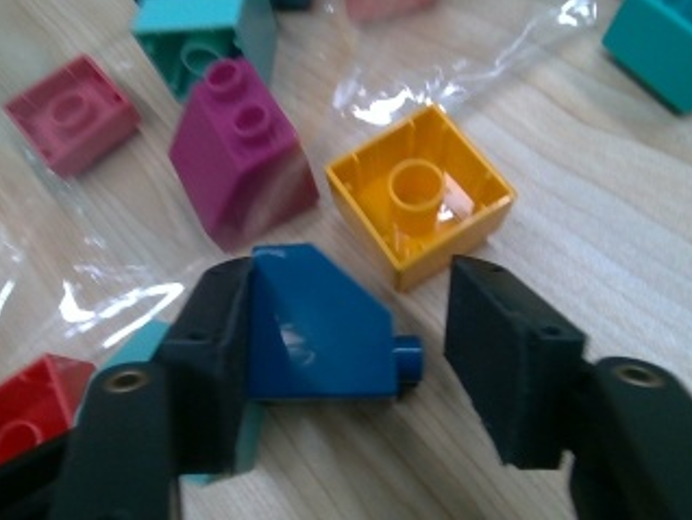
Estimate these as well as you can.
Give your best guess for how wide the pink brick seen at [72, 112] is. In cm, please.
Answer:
3.2 cm
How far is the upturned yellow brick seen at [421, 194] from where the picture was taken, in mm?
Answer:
117 mm
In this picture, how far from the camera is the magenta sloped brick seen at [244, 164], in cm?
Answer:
10.8 cm
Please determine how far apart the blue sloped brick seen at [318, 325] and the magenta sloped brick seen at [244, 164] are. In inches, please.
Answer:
1.7 in
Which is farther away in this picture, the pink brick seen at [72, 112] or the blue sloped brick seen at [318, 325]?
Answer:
The pink brick
